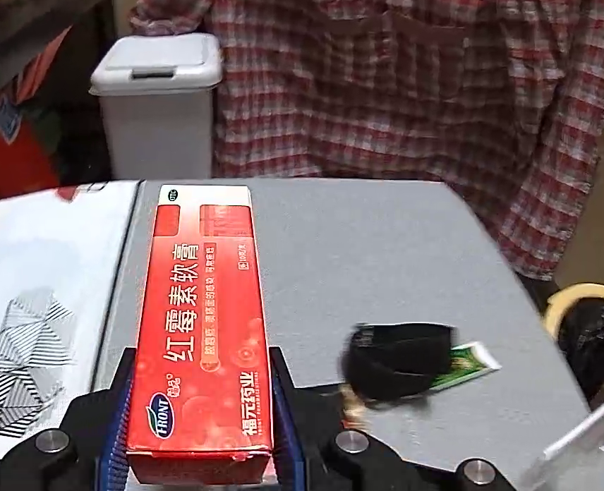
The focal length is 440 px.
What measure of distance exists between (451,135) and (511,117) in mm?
171

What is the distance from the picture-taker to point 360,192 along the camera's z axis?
0.442 m

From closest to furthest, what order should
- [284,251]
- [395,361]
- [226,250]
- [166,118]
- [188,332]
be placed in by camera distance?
[188,332], [226,250], [395,361], [284,251], [166,118]

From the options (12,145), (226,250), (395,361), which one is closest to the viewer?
(226,250)

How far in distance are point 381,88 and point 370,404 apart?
725 mm

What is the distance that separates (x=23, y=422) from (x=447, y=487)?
0.790 ft

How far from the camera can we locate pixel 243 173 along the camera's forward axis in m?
0.884

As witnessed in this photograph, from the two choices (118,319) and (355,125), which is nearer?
(118,319)

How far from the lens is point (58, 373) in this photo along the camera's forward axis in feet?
0.776

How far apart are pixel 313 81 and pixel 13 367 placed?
790mm

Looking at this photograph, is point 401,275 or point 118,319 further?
point 401,275

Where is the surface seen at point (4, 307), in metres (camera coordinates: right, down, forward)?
(-0.215, 0.046, 0.261)

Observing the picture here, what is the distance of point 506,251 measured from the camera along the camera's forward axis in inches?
29.94

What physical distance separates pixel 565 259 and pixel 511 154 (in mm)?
215

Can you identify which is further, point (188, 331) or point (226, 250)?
point (226, 250)

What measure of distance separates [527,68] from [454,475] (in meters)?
0.694

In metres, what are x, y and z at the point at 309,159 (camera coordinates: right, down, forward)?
(0.020, -0.192, 0.973)

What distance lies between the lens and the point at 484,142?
0.806 m

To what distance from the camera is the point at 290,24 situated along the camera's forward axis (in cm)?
77.6

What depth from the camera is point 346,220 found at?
0.404m

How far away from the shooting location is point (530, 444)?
25.3 centimetres

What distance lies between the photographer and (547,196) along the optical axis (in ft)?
2.211

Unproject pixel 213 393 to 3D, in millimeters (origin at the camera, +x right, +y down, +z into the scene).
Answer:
(-20, 35, 95)
